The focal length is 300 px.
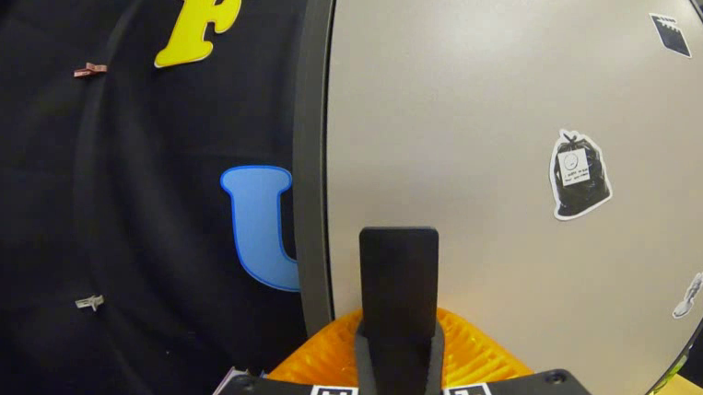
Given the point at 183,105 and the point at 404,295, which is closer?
the point at 404,295

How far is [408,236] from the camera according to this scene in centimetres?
10.1

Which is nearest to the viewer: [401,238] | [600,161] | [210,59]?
[401,238]

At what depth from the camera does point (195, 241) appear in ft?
1.943

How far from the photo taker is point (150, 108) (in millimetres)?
571

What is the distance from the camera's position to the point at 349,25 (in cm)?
13.7

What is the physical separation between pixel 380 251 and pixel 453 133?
0.074m

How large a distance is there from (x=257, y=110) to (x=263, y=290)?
1.391 feet

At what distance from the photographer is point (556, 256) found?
13.1cm

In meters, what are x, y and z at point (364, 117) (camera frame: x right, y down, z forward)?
(0.005, -0.043, 0.138)

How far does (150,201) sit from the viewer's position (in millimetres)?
581

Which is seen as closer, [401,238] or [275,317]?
[401,238]

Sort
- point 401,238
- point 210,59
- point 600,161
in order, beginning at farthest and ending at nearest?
point 210,59
point 600,161
point 401,238

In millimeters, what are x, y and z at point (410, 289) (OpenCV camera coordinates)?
(20, 38, 102)

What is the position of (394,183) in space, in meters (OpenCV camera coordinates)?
(0.020, -0.007, 0.138)

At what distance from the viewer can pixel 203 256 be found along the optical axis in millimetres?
594

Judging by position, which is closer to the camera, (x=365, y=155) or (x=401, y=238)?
(x=401, y=238)

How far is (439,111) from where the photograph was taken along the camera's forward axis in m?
0.134

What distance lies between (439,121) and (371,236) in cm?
7.3

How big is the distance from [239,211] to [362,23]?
52.2 centimetres

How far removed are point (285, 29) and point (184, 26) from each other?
292 millimetres

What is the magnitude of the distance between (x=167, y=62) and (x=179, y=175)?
0.321 metres

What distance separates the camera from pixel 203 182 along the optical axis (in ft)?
1.916
